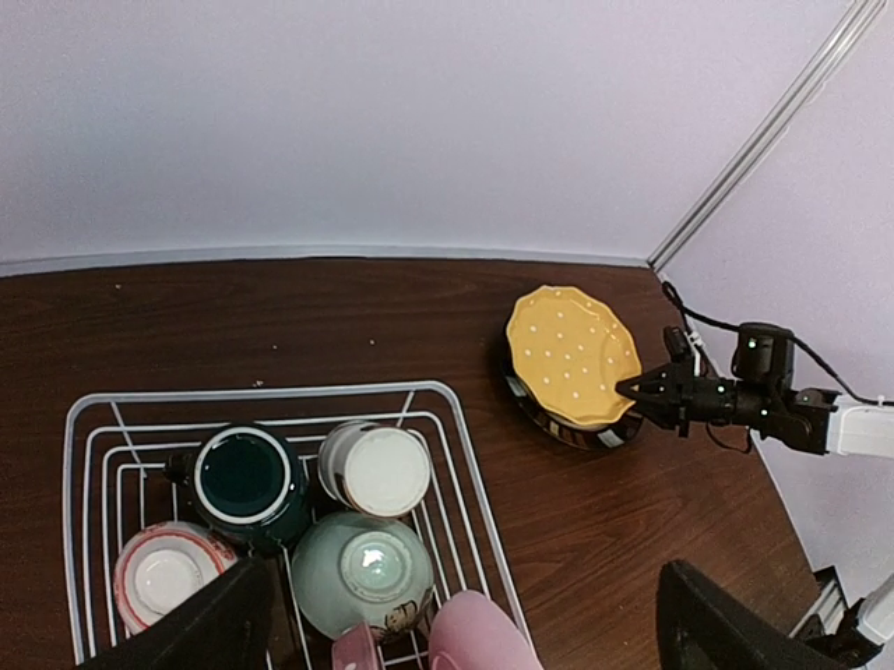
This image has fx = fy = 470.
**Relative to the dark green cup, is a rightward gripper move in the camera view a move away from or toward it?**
away from

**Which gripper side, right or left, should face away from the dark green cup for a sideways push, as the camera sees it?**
right

